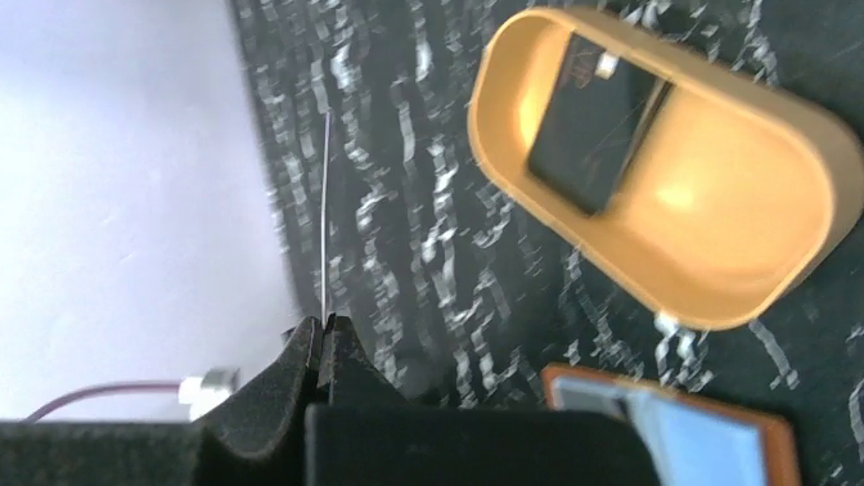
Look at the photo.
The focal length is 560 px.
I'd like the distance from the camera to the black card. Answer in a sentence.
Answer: The black card has a depth from the camera of 28.2 centimeters.
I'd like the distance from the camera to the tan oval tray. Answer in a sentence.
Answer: The tan oval tray has a depth from the camera of 26.2 centimeters.
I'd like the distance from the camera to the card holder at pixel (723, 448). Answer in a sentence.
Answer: The card holder at pixel (723, 448) has a depth from the camera of 29.5 centimeters.
